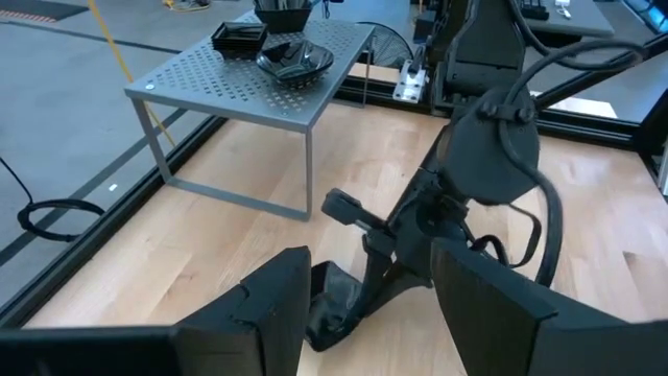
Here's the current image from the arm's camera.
> Please estimate how far the small square black dish located at (295, 62) lies ahead of the gripper tips along its pointing axis. Use m.
0.323 metres
> Relative to my fingertips, how far to the side is the small square black dish located at (295, 62)? Use m.
left: 0.059 metres
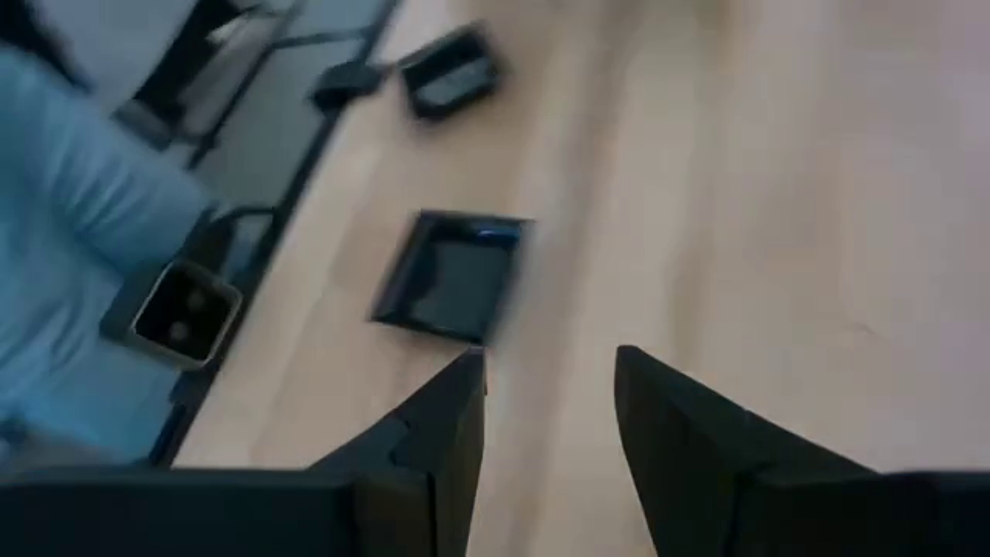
> Please estimate how far the small square black plate located at (444, 291) lies ahead of the gripper tips along its pointing axis. Use m.
0.123 metres
> Relative to my fingertips, how far to the side is the small square black plate located at (444, 291)? Use m.
left: 0.035 metres
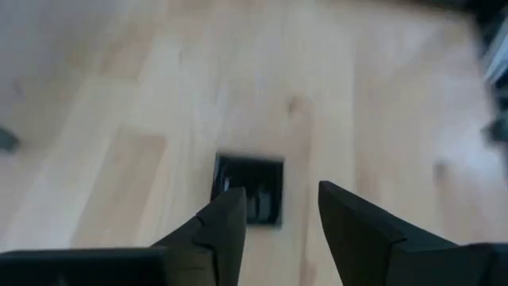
> Please estimate how far the small square black dish located at (251, 173) lies ahead of the gripper tips along its pointing axis. Use m.
0.107 metres
> Relative to my fingertips, how far to the side is the small square black dish located at (251, 173)? Use m.
left: 0.015 metres
